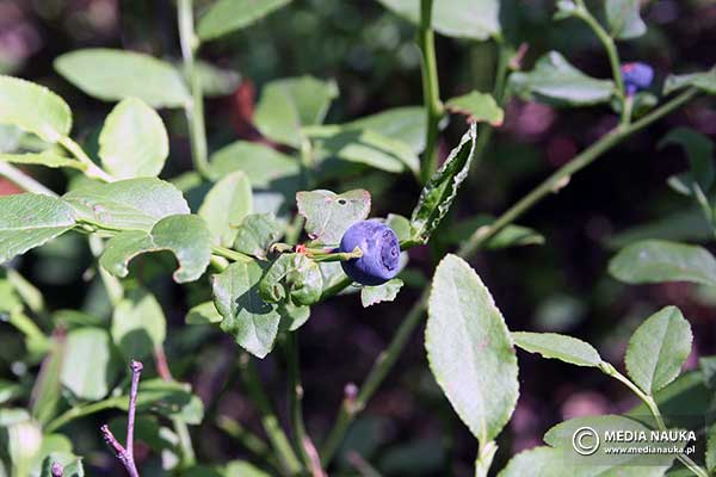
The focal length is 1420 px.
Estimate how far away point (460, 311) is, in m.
0.16
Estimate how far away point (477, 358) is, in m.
0.16
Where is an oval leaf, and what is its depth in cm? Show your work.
Location: (470, 348)
Opposite edges: (449, 255), (492, 439)
Span in pixels = √((492 − 449)² + (439 − 255)²) = 189 px
True span ≈ 2.2 cm
Depth = focal length × true span ÷ span in pixels = 1420 × 2.2 ÷ 189 = 16.5 cm
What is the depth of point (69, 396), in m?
0.21
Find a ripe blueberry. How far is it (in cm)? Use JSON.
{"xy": [372, 252], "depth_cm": 15.8}
